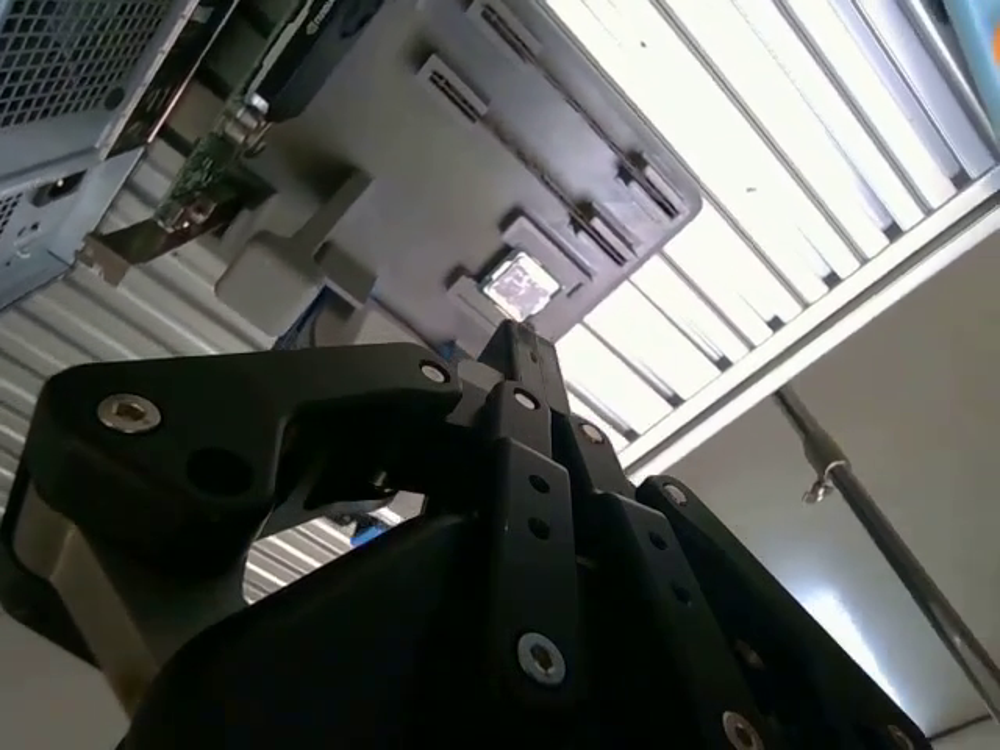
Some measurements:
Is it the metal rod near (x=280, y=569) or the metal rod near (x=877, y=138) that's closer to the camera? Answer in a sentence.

For the metal rod near (x=280, y=569) versus the metal rod near (x=877, y=138), closer to the camera is the metal rod near (x=877, y=138).

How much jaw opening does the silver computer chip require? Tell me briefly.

The silver computer chip is approximately 3.5 centimeters in width.

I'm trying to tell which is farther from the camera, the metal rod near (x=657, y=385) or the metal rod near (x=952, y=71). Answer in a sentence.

Out of the metal rod near (x=657, y=385) and the metal rod near (x=952, y=71), the one further from the camera is the metal rod near (x=657, y=385).

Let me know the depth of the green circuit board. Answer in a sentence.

The green circuit board lies at roughly 28.6 centimeters from the camera.

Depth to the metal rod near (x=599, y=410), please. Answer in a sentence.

Along the camera's viewing axis, the metal rod near (x=599, y=410) is 41.7 centimeters out.

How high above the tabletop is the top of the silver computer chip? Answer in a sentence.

The top of the silver computer chip is 2.0 centimeters above the tabletop.

